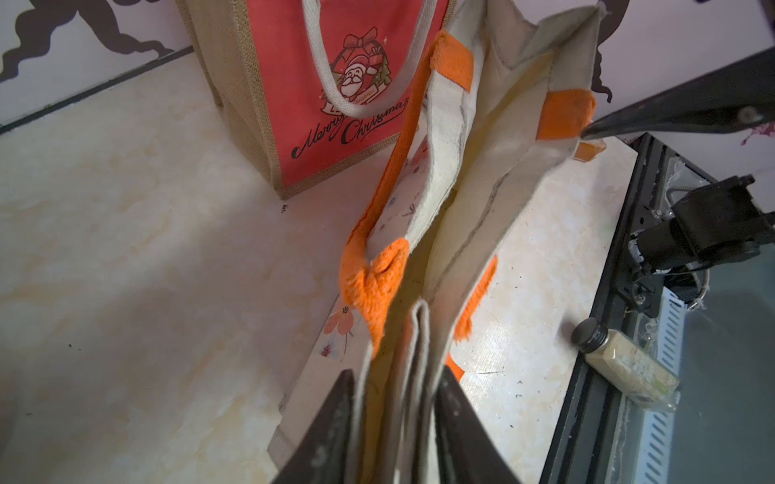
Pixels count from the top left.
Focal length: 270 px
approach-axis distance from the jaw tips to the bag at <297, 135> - 262 millimetres
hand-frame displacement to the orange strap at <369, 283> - left 7 millimetres, then up 32 millimetres, then forward 13 millimetres
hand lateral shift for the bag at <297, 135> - left 107 millimetres
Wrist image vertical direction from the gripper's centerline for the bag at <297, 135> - up
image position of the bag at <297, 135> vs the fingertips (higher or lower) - higher
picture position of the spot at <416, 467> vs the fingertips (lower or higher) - lower
